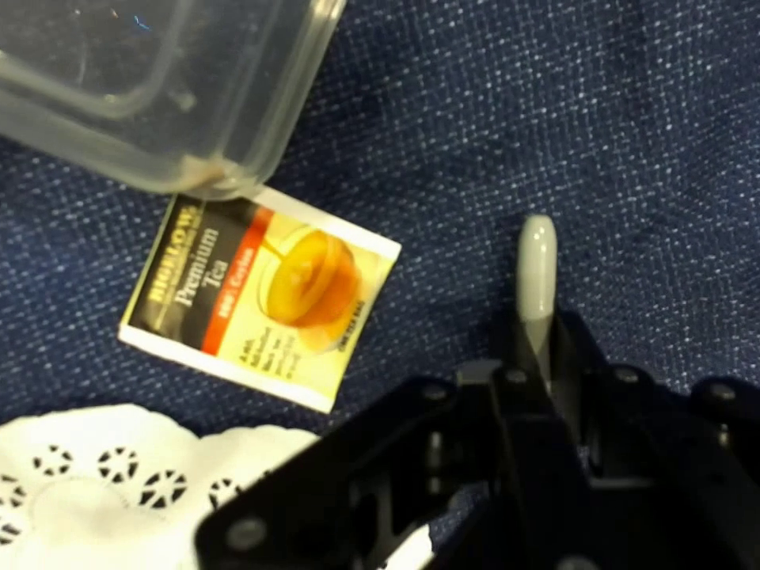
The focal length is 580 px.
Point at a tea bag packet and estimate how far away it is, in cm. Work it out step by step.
Position in the image: (264, 274)
Edge pixels: (154, 247), (359, 333)
Size in pixels = sqrt((359 - 154)^2 + (333 - 247)^2) = 222 px
Actual size: about 6.1 cm
Distance from the camera = focal length * actual size / size in pixels = 580 * 6.1 / 222 = 15.9 cm
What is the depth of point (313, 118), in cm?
15.7
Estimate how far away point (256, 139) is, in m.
0.141
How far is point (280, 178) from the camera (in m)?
0.161
